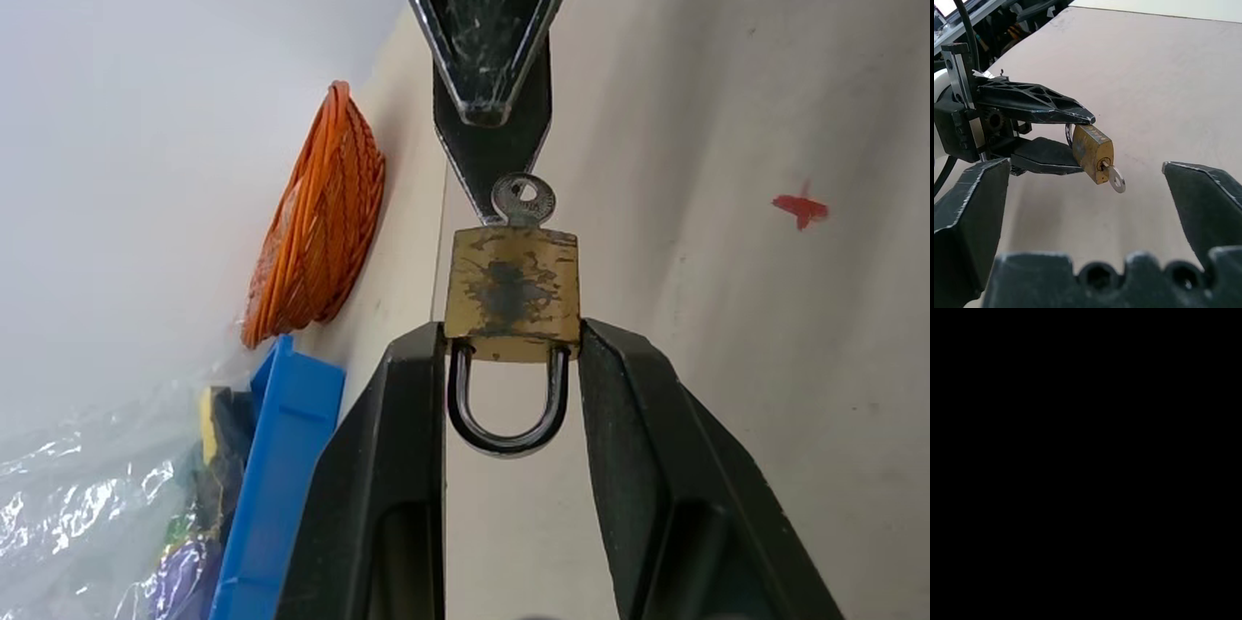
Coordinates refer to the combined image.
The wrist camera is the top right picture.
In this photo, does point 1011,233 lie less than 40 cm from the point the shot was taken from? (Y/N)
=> Y.
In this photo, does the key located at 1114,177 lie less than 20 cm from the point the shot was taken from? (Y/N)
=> Y.
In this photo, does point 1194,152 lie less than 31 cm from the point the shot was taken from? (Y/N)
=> Y.
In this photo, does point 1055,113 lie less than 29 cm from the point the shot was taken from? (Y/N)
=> Y.
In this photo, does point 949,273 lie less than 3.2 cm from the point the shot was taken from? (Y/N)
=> N.
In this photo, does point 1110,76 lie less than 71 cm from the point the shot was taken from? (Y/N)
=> Y.
